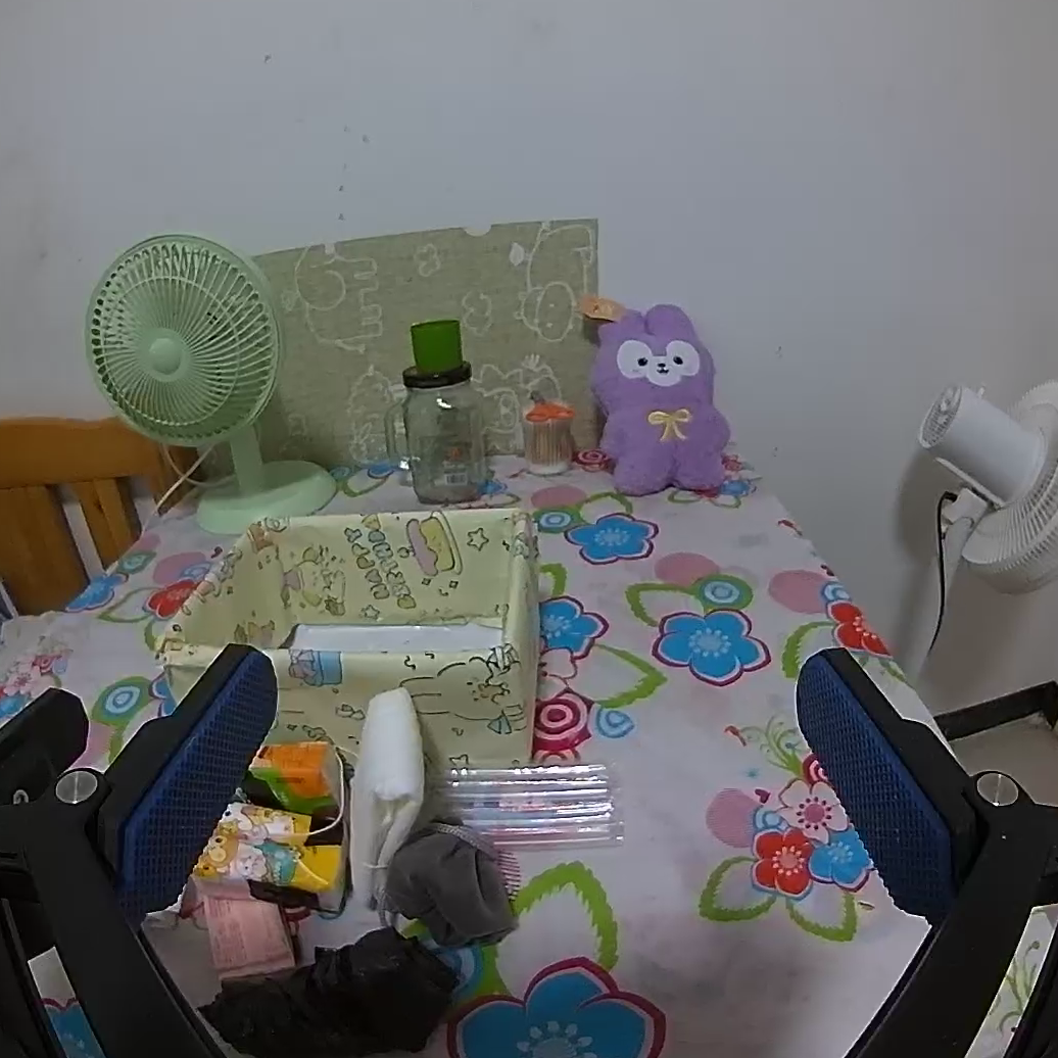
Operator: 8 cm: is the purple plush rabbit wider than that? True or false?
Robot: true
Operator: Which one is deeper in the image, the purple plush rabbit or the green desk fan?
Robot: the purple plush rabbit
